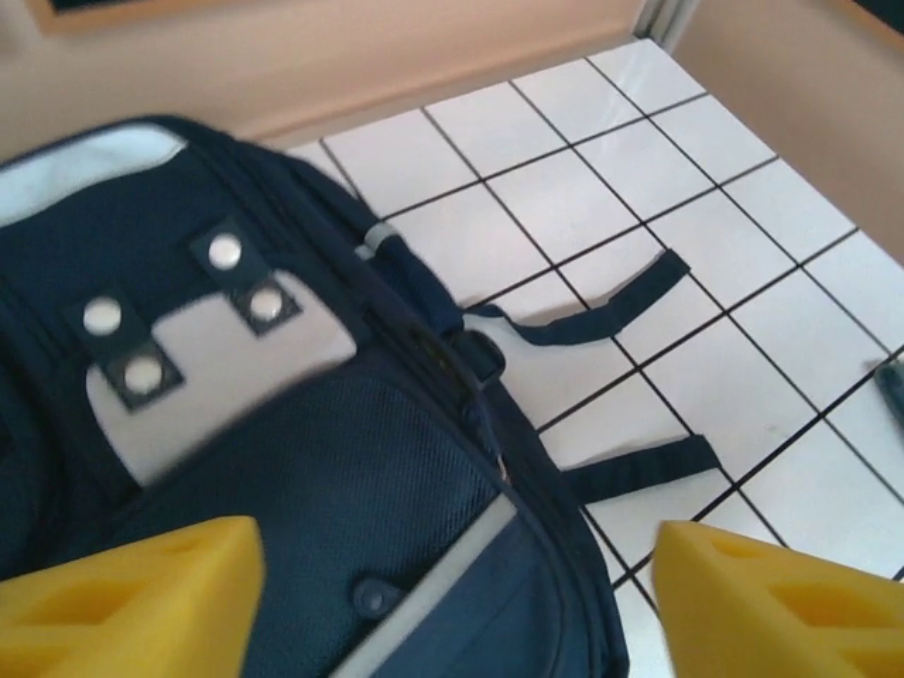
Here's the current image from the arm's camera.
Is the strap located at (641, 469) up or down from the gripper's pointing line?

Move down.

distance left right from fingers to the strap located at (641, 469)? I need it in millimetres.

About 123 mm to the right.

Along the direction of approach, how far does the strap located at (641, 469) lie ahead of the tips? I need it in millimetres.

220 mm from the fingertips.

